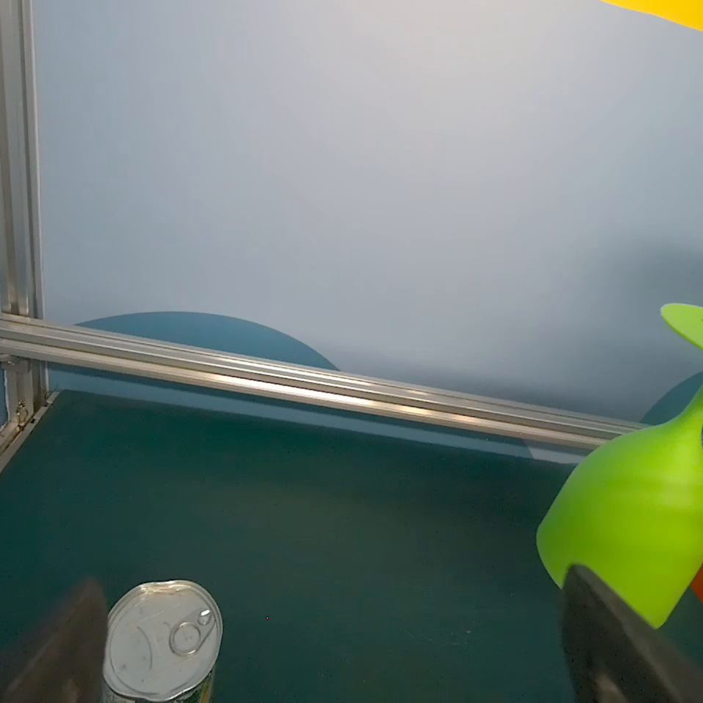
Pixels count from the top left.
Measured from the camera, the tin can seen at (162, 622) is 12.6 inches away.
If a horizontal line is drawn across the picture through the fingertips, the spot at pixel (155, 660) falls below it.
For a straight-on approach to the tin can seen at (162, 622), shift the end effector 4.2 inches left and 8.7 inches down.
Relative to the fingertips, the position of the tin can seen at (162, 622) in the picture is lower.
